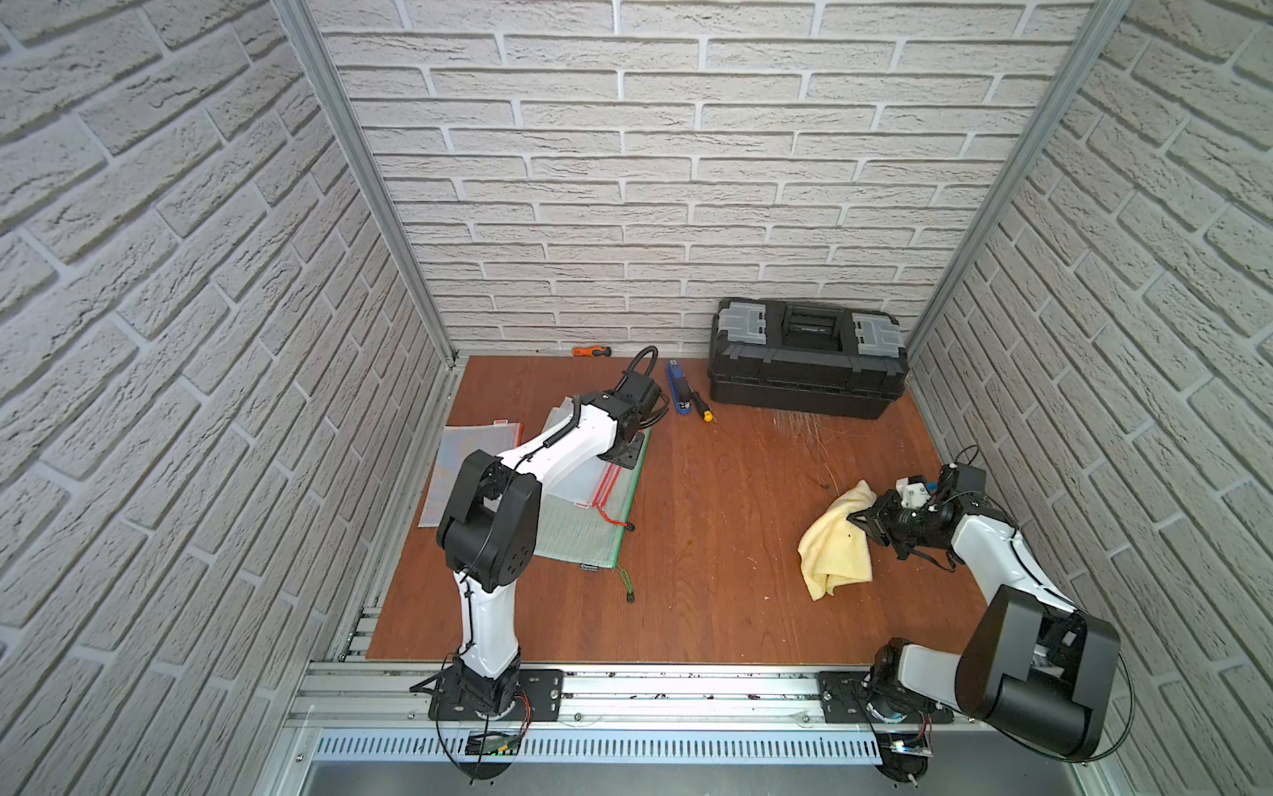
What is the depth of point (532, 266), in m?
1.072
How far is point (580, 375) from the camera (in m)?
1.184
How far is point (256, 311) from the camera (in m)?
0.655
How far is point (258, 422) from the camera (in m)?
0.663
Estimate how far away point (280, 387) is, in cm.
70.1
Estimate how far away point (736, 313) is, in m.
1.080
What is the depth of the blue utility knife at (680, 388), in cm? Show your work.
True span ~ 14.4 cm
Edges: (672, 359), (689, 416)
Span in the image = sqrt((689 - 672)**2 + (416 - 359)**2) = 59 px
Focal length ~ 480 px
Depth = focal length * true span / span in the image = 480 * 14.4 / 59 = 117.2 cm
